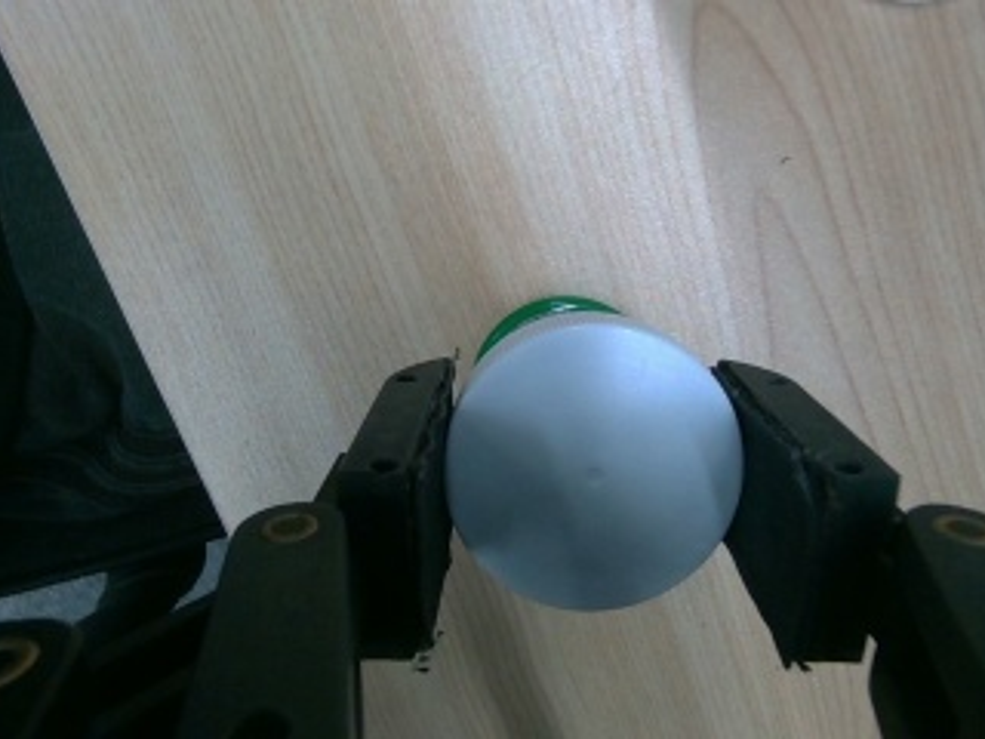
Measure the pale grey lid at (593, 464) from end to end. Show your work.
Actual size ≈ 3.7 cm
Endpoints: (459, 397), (726, 531)
Size in pixels = √((726 − 459)² + (531 − 397)²) = 299 px
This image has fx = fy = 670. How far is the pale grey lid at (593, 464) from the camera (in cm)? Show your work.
Distance = focal length × actual size ÷ size in pixels = 670 × 3.7 ÷ 299 = 8.3 cm
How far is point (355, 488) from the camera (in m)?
0.071
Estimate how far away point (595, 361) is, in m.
0.080
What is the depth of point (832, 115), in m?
0.133
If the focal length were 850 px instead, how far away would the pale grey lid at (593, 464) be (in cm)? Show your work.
Distance = focal length × actual size ÷ size in pixels = 850 × 3.7 ÷ 299 = 10.5 cm
